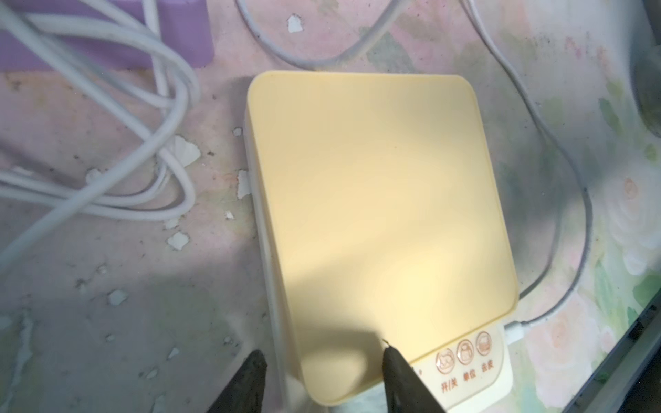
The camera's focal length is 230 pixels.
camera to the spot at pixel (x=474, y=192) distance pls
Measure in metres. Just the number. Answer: 0.124
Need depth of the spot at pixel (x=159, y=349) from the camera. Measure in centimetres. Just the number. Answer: 9.7
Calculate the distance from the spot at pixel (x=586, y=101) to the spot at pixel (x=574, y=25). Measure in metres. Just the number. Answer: 0.077
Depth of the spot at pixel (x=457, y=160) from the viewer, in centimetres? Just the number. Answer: 12.3
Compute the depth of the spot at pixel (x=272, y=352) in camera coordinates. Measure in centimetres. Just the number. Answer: 11.1
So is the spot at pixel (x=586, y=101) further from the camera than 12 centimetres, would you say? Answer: yes
